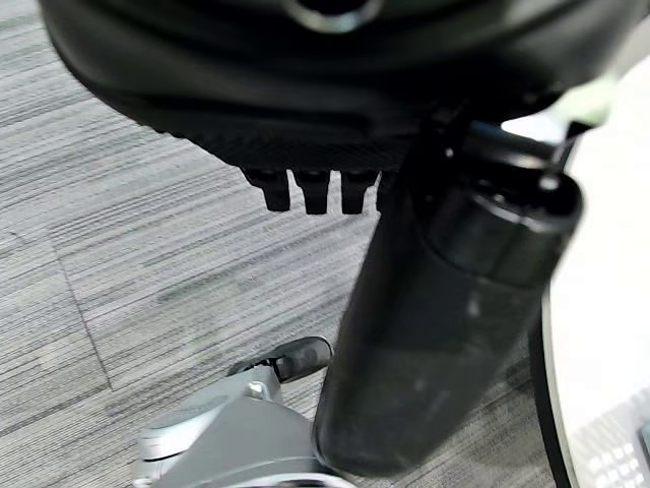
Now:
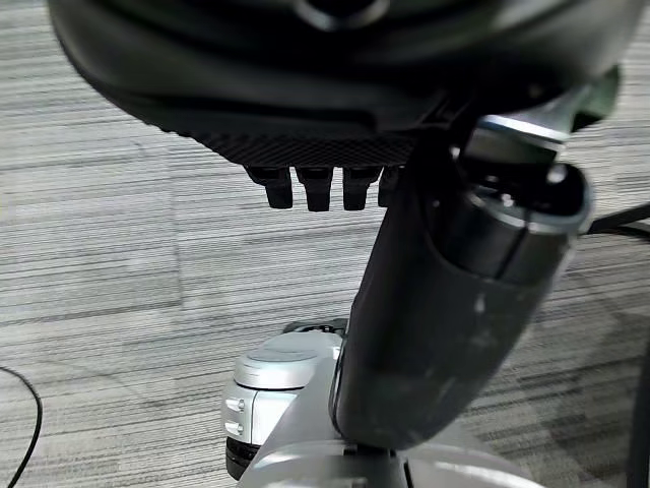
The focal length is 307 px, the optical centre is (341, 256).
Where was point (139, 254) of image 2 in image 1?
[50, 348]
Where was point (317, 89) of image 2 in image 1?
on the gripper
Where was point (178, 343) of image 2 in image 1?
[118, 426]
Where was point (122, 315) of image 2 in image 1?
[51, 417]
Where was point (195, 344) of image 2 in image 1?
[138, 421]
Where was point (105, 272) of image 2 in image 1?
[19, 379]
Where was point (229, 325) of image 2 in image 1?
[167, 391]
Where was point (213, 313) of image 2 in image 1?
[148, 384]
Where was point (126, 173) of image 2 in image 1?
[9, 267]
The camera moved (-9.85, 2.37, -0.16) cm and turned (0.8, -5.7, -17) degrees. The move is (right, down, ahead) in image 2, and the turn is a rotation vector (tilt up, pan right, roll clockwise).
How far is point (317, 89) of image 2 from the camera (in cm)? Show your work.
In image 1: it moves with the camera, so can't triangulate
Depth ≈ 5.0 cm
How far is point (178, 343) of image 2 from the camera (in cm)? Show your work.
In image 1: (118, 426)
Lens distortion: small
Corrected for the turn = (118, 426) rotated by (-0.8, 5.7, 17) degrees = (123, 356)
Disparity in x = 123 − 178 = -55 px
Pixels from centre = 123 − 341 = -218 px
Depth = (focal length × move right − pixels from centre × move ahead) ÷ disparity = (307 × (-9.85) − (-218) × (-0.16)) ÷ (-55) = (-3023.95 − 34.88) ÷ (-55) = -3058.83 ÷ (-55) = 55.6 cm
